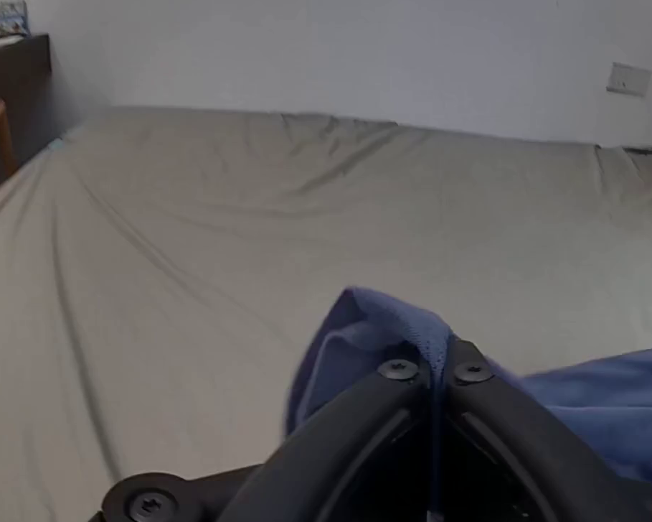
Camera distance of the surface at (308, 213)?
0.773 m
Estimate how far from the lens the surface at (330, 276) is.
0.638 m
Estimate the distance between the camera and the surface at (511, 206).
0.804 m
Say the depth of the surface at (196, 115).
1.150 m
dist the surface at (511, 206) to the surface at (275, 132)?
0.642 m
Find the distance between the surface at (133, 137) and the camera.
1.027 m
